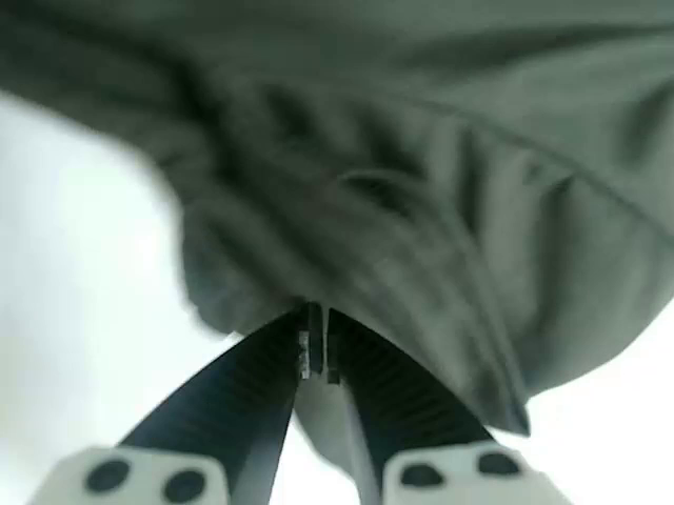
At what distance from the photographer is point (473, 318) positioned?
14.4cm

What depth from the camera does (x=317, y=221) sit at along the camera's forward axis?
0.133m

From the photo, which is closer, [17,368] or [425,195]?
[425,195]

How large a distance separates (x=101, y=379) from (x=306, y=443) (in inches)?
2.82

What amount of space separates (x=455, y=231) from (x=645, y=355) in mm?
78

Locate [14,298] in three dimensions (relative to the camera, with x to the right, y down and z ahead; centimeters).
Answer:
(-10.3, 1.4, 14.7)

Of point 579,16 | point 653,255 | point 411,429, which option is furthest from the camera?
point 653,255

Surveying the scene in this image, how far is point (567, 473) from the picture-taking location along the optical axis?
6.77 inches

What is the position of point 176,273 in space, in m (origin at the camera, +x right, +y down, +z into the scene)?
(-0.052, 0.006, 0.143)

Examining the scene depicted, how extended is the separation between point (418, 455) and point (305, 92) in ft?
0.291

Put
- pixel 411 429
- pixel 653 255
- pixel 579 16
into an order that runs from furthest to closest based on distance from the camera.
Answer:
pixel 653 255, pixel 579 16, pixel 411 429

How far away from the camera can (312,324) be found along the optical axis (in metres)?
0.127

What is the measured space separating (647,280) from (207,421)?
12.5 centimetres

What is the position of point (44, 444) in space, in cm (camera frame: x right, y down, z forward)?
(-10.8, 6.8, 16.9)

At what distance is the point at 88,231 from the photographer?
0.138 metres

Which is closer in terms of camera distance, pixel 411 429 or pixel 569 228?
pixel 411 429

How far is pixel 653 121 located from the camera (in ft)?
0.407

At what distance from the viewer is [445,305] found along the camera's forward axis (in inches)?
5.58

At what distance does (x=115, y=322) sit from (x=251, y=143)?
74mm

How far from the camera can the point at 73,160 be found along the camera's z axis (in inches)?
5.13

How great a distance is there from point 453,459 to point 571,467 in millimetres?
121

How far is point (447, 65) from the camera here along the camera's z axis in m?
0.119

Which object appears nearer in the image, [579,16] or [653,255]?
[579,16]
